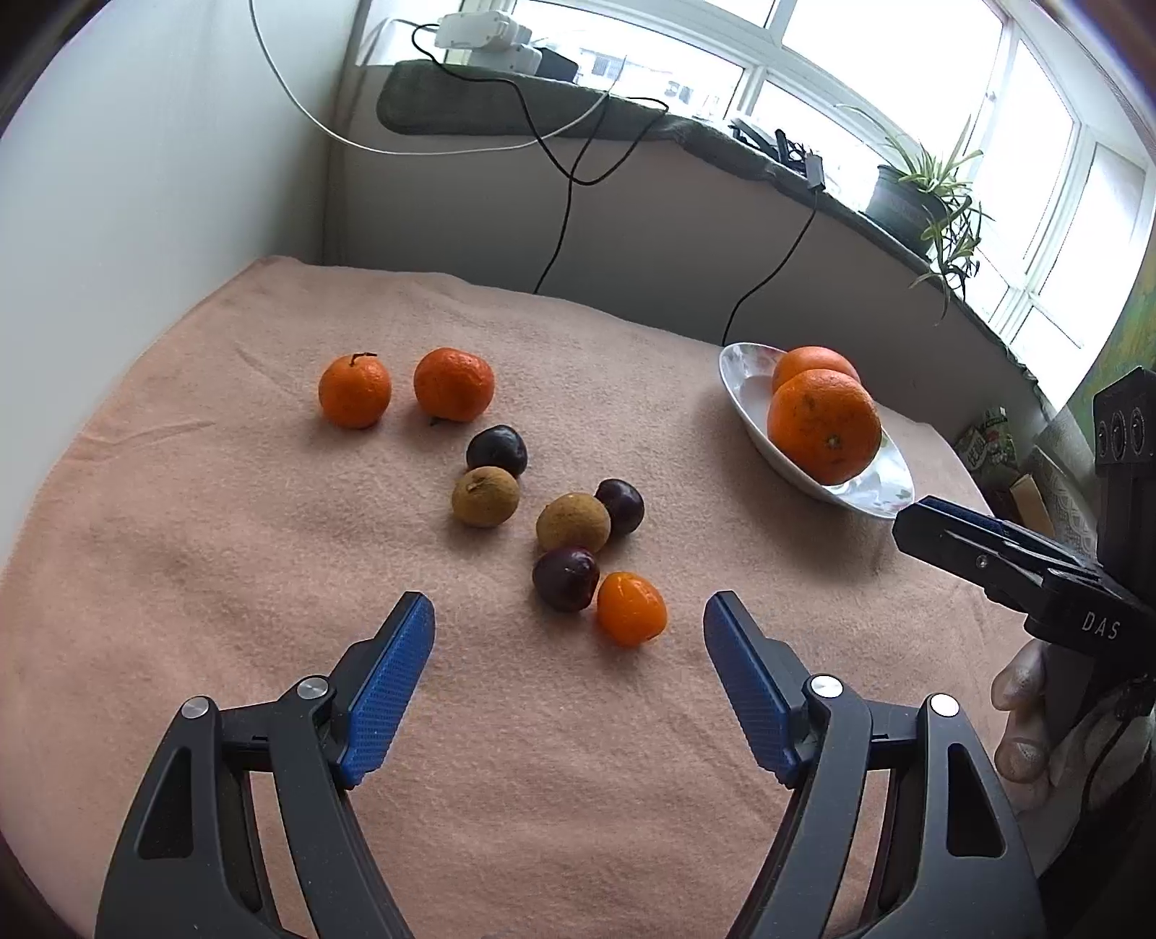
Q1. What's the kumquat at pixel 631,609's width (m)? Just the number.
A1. 0.025

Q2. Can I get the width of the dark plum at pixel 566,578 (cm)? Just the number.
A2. 2.4

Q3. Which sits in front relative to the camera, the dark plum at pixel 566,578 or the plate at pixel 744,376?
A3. dark plum

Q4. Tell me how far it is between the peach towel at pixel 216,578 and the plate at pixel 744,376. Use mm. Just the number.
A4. 337

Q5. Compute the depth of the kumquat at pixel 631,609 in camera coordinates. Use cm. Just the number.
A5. 15.0

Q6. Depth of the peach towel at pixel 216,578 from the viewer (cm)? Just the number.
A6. 12.4

